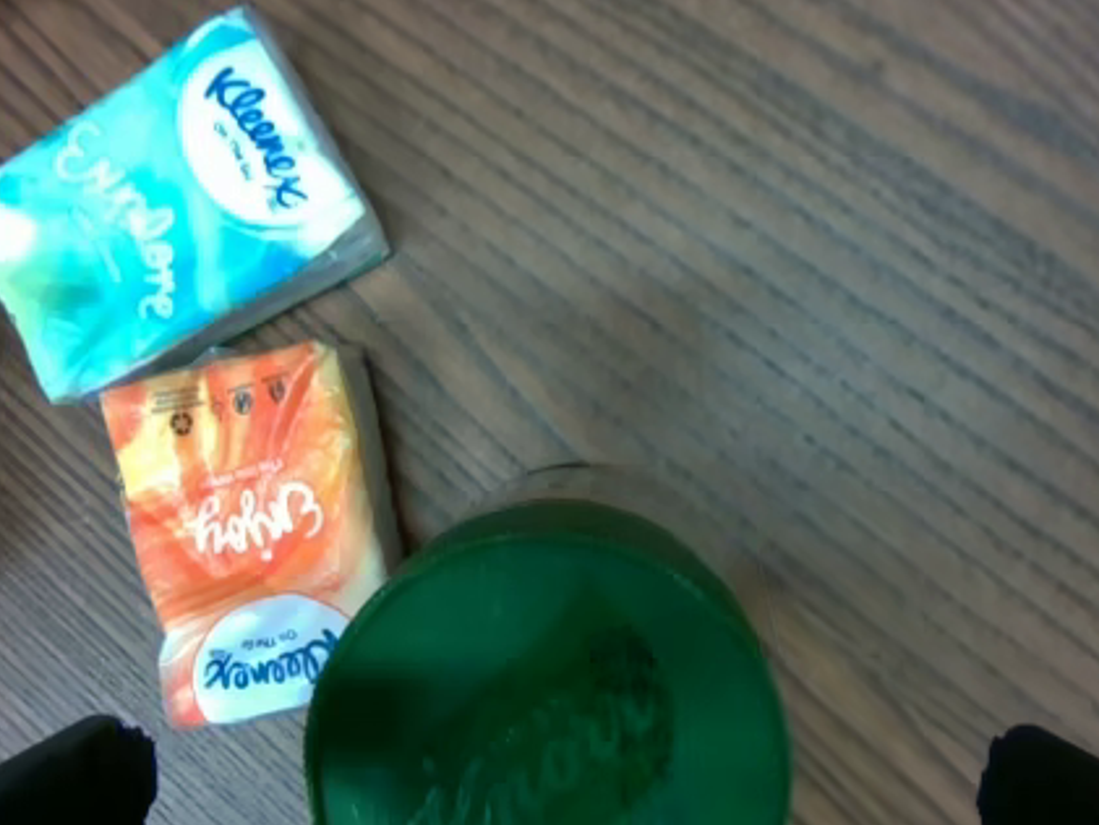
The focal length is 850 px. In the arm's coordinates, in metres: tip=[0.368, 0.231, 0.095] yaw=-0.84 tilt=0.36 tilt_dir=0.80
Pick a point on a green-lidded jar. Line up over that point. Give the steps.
Green-lidded jar: at (552, 763)
Going straight down, the gripper lands at: (585, 708)
Gap right in the picture ≈ -0.005 m
Gap up in the picture ≈ -0.008 m
Picture right, in the arm's axes = (cos(yaw), sin(yaw)) = (cos(-0.84), sin(-0.84)) = (0.667, -0.745)
Picture up, in the arm's axes = (-sin(yaw), cos(yaw)) = (0.745, 0.667)
Move = gap right × picture right + gap up × picture up = -0.005 × (0.667, -0.745) + (-0.008) × (0.745, 0.667) = (-0.009, -0.002) m
Goal = tip + move = (0.368, 0.231) + (-0.009, -0.002) = (0.359, 0.229) m
Length of the move = √((-0.009)² + (-0.002)²) = 0.009 m
Already lined up (within 0.02 m)? 0.009 < 0.02, so yes
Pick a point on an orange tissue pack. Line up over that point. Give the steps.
Orange tissue pack: at (244, 434)
Going straight down, the gripper lands at: (585, 708)
Gap right in the picture ≈ -0.072 m
Gap up in the picture ≈ 0.034 m
Picture right, in the arm's axes = (cos(yaw), sin(yaw)) = (cos(-0.84), sin(-0.84)) = (0.667, -0.745)
Picture up, in the arm's axes = (-sin(yaw), cos(yaw)) = (0.745, 0.667)
Move = gap right × picture right + gap up × picture up = -0.072 × (0.667, -0.745) + 0.034 × (0.745, 0.667) = (-0.023, 0.076) m
Goal = tip + move = (0.368, 0.231) + (-0.023, 0.076) = (0.345, 0.307) m
Length of the move = √((-0.023)² + 0.076²) = 0.079 m
Already lined up (within 0.02 m)? 0.079 ≥ 0.02, so no
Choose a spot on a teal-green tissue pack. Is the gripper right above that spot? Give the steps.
Teal-green tissue pack: at (176, 215)
Going straight down, the gripper lands at: (585, 708)
Gap right in the picture ≈ -0.084 m
Gap up in the picture ≈ 0.078 m
Picture right, in the arm's axes = (cos(yaw), sin(yaw)) = (cos(-0.84), sin(-0.84)) = (0.667, -0.745)
Picture up, in the arm's axes = (-sin(yaw), cos(yaw)) = (0.745, 0.667)
Move = gap right × picture right + gap up × picture up = -0.084 × (0.667, -0.745) + 0.078 × (0.745, 0.667) = (0.002, 0.115) m
Goal = tip + move = (0.368, 0.231) + (0.002, 0.115) = (0.370, 0.346) m
Length of the move = √(0.002² + 0.115²) = 0.115 m
Lined up (within 0.02 m)? 0.115 ≥ 0.02, so no
